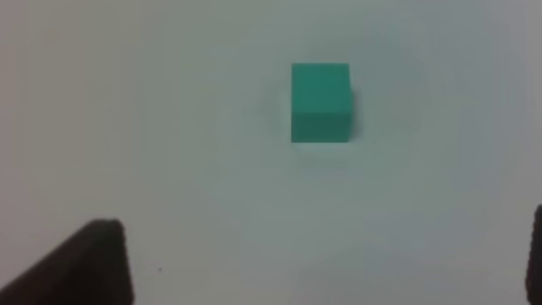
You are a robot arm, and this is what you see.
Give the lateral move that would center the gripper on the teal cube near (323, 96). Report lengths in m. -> right by 0.018 m
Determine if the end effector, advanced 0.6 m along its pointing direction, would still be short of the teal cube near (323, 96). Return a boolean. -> false
